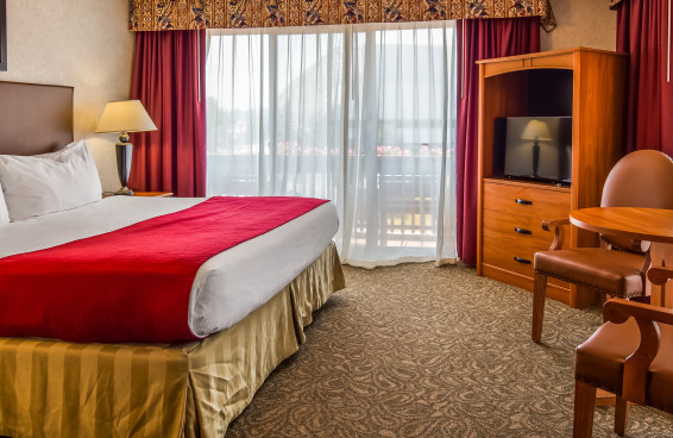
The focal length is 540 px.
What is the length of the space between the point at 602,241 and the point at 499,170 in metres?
1.48

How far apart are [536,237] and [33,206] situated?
3349 mm

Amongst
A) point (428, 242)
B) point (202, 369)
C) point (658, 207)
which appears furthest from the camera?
point (428, 242)

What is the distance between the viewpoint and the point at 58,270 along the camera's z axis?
1955 mm

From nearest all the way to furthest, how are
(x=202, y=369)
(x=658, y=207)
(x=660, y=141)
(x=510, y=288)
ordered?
(x=202, y=369) < (x=658, y=207) < (x=660, y=141) < (x=510, y=288)

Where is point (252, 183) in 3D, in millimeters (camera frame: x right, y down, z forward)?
(-811, -343, 5373)

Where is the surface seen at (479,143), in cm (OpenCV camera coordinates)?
(120, -63, 447)

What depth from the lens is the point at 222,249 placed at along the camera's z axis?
219cm

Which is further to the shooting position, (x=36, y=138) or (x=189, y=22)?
(x=189, y=22)

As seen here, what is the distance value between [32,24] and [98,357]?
3.28 meters

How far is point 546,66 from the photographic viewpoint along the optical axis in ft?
12.7

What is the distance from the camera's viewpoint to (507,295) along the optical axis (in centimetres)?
394

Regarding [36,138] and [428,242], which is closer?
[36,138]

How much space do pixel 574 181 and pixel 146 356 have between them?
2.97m

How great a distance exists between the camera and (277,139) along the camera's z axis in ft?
17.3

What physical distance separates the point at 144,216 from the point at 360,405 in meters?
1.77

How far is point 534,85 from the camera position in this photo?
15.4 ft

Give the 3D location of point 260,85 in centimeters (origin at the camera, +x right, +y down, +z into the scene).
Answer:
(-72, -128, 526)

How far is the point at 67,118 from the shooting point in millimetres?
4500

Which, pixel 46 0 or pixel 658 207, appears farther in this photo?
pixel 46 0

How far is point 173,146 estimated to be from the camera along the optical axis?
542cm

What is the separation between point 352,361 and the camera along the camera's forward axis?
2.85 m

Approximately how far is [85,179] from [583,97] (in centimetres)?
349
